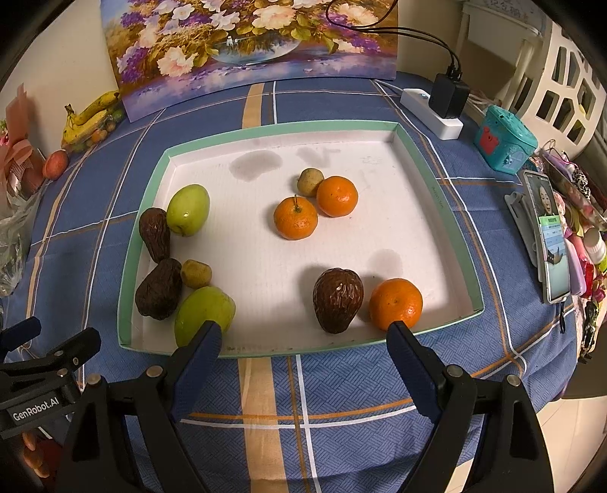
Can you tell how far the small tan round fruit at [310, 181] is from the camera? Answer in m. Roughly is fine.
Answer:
Maybe 0.20 m.
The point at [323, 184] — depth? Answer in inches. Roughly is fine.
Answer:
I'd estimate 7 in.
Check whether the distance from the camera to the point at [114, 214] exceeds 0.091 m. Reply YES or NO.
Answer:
YES
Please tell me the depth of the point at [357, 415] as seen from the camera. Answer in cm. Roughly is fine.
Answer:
Roughly 13 cm from the viewpoint.
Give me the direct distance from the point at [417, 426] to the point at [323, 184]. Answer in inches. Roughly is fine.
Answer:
It's about 8 in.
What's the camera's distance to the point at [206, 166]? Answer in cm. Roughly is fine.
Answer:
It's roughly 24 cm from the lens.
